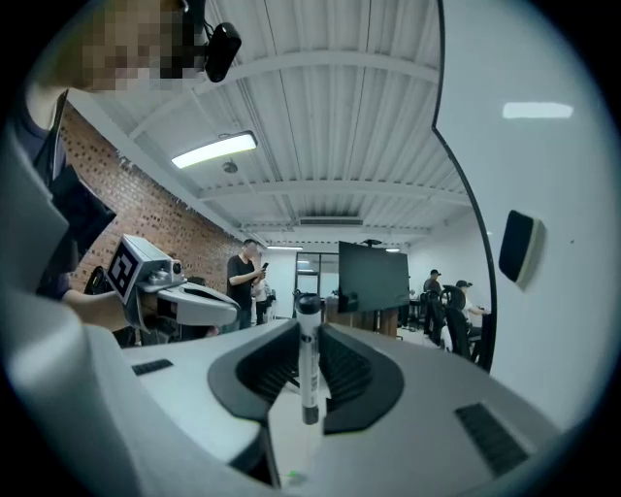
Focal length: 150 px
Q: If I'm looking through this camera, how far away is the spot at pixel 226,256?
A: 3.58 metres
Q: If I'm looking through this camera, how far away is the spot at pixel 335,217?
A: 3.16 metres
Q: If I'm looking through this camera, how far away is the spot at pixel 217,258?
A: 3.23 metres
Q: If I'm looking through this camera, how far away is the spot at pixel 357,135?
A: 1.48 metres
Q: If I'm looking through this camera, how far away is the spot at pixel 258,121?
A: 1.34 metres
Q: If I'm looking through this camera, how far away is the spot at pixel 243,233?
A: 4.25 metres
